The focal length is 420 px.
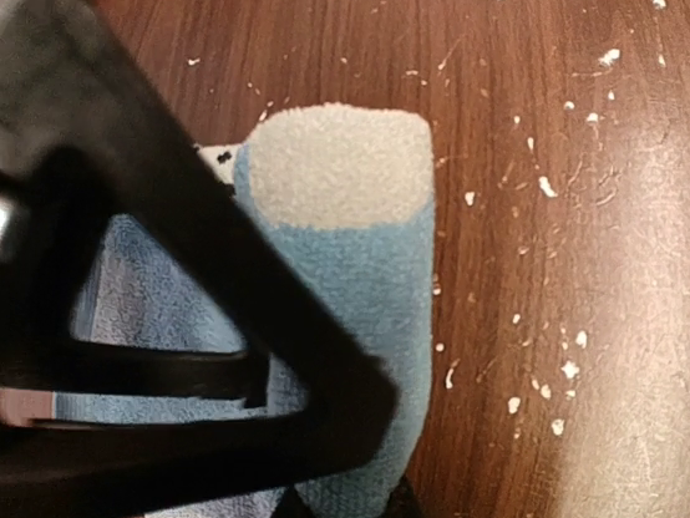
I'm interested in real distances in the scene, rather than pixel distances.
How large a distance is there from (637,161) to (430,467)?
0.100 meters

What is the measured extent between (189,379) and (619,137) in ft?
0.412

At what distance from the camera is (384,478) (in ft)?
0.233

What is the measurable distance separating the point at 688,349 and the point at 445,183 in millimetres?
80

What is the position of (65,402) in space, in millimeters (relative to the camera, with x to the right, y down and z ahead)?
(-130, 66, 157)

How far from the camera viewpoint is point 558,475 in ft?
0.291

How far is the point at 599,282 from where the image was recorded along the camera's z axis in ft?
0.302

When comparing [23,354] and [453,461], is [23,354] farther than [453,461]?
No

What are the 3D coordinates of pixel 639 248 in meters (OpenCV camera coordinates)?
(0.075, -0.003, 0.089)

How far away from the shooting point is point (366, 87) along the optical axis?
0.125 m

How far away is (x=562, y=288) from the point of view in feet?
0.314

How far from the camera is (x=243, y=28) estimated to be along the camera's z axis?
0.497 feet

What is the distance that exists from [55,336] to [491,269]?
0.108 metres

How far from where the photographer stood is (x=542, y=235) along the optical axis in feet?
0.326

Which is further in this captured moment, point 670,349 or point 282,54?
point 282,54

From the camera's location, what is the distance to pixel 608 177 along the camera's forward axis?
0.094 metres

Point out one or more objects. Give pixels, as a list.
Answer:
- rolled towel (346, 272)

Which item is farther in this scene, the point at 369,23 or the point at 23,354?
the point at 369,23
